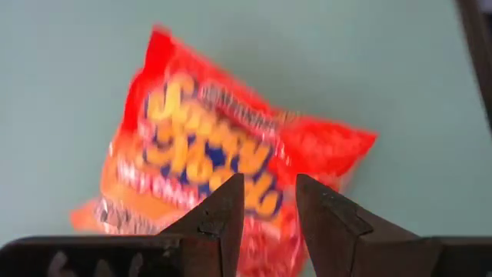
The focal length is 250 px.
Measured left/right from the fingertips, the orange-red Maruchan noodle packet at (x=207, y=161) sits 2.8 cm to the left.
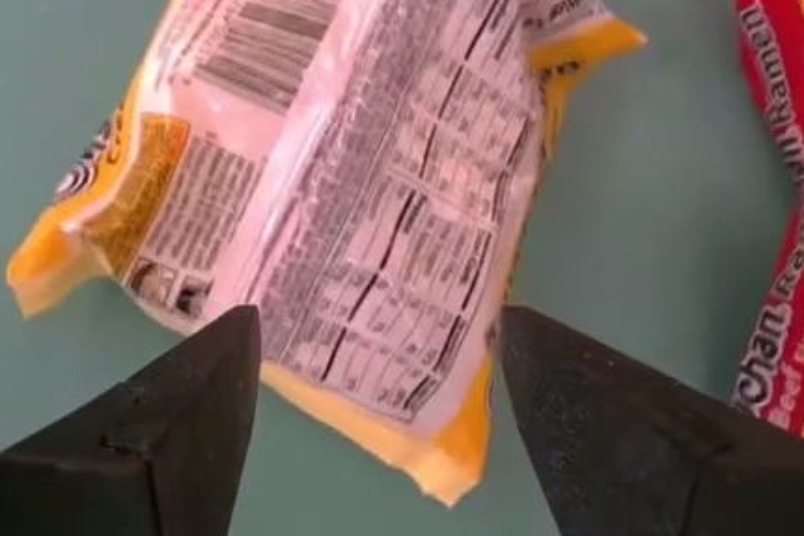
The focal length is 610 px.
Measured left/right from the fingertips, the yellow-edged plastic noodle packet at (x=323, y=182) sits 1.1 cm to the left.
